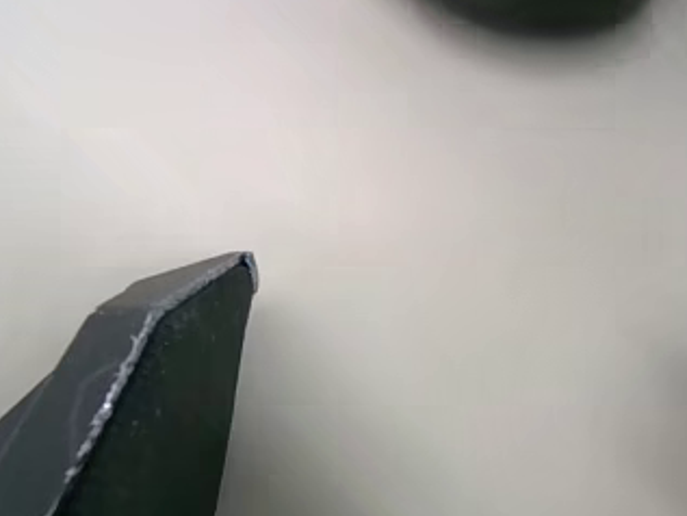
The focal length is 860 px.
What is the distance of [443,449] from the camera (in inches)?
3.94

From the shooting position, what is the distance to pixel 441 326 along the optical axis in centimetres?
10.9

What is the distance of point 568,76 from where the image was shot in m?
0.138

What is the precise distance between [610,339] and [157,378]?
60 mm

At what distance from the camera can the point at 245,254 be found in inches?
4.31

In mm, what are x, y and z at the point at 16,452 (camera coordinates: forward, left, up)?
(67, 24, -14)

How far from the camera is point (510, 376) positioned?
105mm

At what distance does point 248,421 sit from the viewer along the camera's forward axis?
10.2cm

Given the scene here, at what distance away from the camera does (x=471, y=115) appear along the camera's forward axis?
0.131 meters

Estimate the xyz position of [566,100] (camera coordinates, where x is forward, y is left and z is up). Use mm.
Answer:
(134, -36, 26)

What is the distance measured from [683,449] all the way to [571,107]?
0.059 m

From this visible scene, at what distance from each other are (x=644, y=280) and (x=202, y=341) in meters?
0.060

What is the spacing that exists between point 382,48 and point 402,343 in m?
0.055

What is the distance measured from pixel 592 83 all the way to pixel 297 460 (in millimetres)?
79

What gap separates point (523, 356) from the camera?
0.107m

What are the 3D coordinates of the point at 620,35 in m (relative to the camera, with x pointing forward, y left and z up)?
(0.145, -0.049, 0.040)

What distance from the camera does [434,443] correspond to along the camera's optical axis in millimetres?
100
